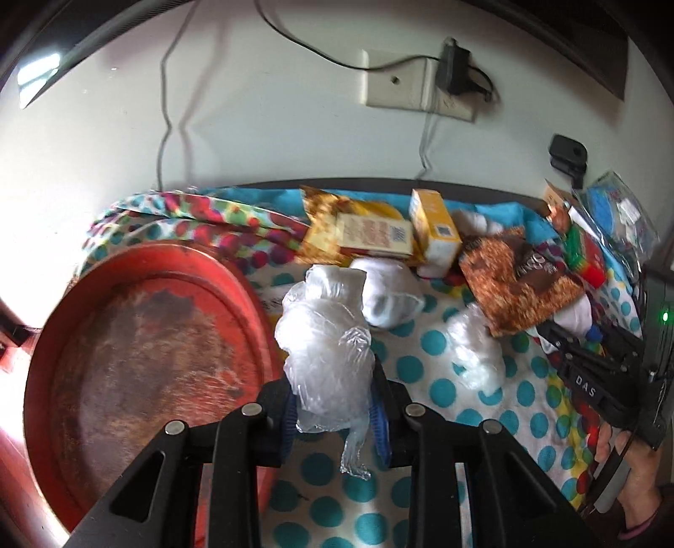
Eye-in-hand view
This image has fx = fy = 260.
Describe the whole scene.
A gripper holds a bundle of clear, whitish plastic above a surface covered with a colourful dotted cloth. A worn red round tray is on the left, and packets, small boxes and other crumpled items are spread along the back and right. Behind them is a pale wall with cables and a socket, and a hand is partly visible at the lower right beside another black gripper.
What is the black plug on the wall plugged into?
The black plug is in a white socket panel on the wall.
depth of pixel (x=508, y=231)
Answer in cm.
Roughly 22.9 cm.
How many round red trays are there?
One
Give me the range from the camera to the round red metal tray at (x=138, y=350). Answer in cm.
Roughly 18.9 cm.
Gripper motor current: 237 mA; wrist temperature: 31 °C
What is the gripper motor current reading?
237 mA
